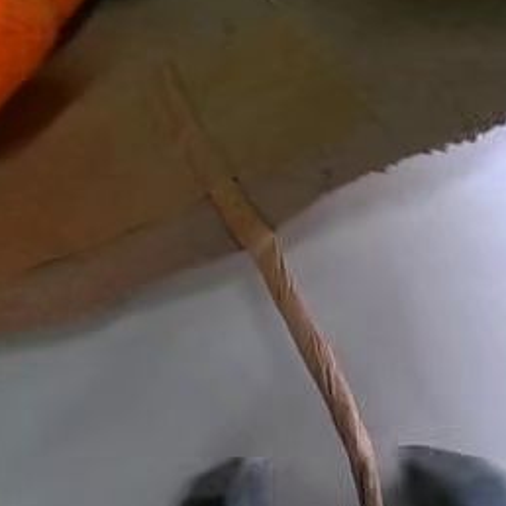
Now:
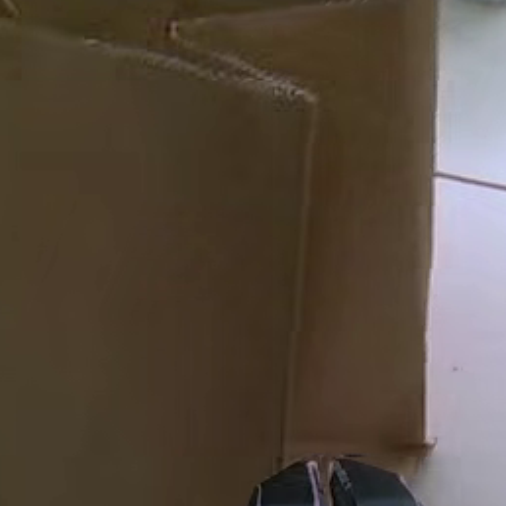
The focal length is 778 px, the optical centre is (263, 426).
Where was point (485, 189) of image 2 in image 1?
out of view
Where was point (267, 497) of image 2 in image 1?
on the gripper
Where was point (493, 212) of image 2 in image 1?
out of view
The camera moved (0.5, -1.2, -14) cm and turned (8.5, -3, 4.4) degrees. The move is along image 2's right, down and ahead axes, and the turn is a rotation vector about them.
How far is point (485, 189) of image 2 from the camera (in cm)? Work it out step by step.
In image 1: out of view, so can't triangulate
Depth ≈ 32.8 cm
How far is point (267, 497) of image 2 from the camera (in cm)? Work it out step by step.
In image 1: it moves with the camera, so can't triangulate
Depth ≈ 8.2 cm
